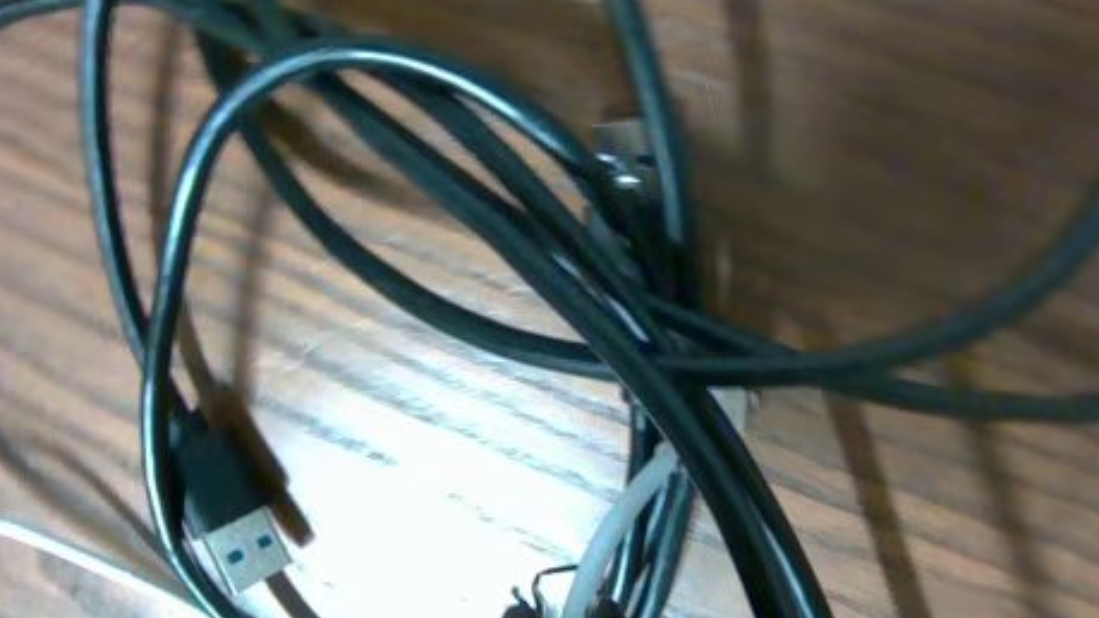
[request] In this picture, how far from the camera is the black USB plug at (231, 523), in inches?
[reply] Close to 5.8 in.
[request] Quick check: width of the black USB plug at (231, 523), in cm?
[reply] 1.6 cm or so.
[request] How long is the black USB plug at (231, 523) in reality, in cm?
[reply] 3.4 cm.
